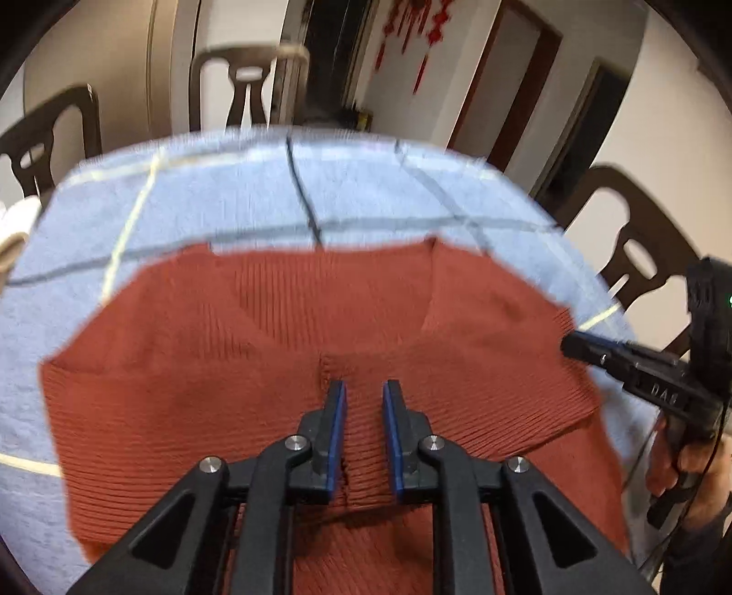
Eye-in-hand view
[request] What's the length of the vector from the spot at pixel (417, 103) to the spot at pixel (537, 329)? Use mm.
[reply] Roughly 2478 mm
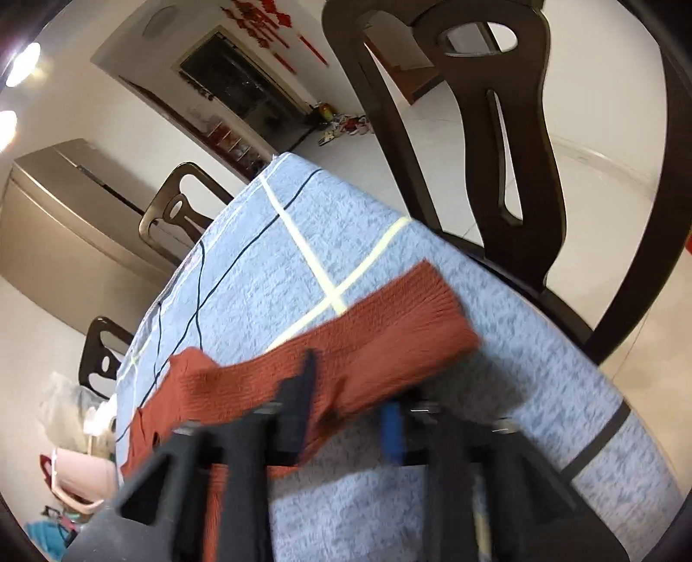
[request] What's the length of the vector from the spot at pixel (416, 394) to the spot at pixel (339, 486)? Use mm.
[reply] Roughly 61 mm
